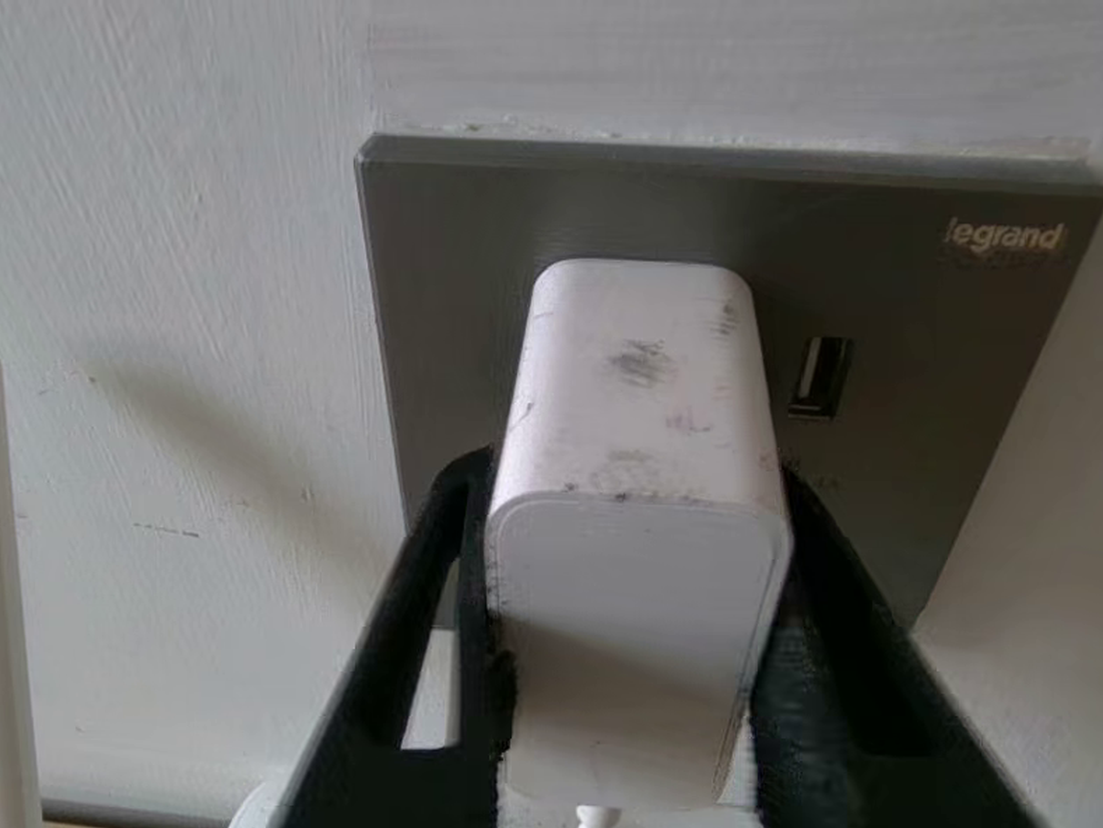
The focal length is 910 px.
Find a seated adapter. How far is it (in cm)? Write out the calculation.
Position in the image: (636, 463)
Edges: (485, 527), (792, 544)
Span in pixels = sqrt((792 - 485)^2 + (544 - 527)^2) = 307 px
Actual span ≈ 3.1 cm
Depth = focal length * actual span / span in pixels = 910 * 3.1 / 307 = 9.2 cm
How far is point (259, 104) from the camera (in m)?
0.13
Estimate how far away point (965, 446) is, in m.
0.14
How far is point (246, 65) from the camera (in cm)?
12.7
